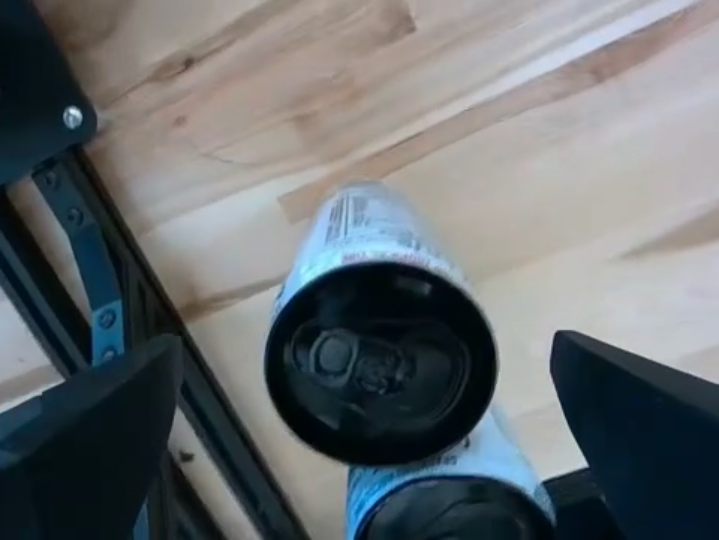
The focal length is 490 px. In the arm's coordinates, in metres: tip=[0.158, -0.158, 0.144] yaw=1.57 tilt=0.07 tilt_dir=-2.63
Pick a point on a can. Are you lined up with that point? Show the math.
Can: at (381, 360)
Where the gripper would land: (364, 345)
Offset right in the image ≈ 0.004 m
Offset up in the image ≈ -0.004 m
Image right, in the arm's axes = (cos(yaw), sin(yaw)) = (cos(1.57), sin(1.57)) = (0.001, 1.000)
Image up, in the arm's axes = (-sin(yaw), cos(yaw)) = (-1.000, 0.001)
Move = offset right * image right + offset up * image up = 0.004 * (0.001, 1.000) + (-0.004) * (-1.000, 0.001) = (0.004, 0.004) m
Goal = tip + move = (0.158, -0.158) + (0.004, 0.004) = (0.162, -0.154) m
Distance to move = sqrt(0.004^2 + 0.004^2) = 0.006 m
Lined up (within 0.02 m)? 0.006 < 0.02, so yes
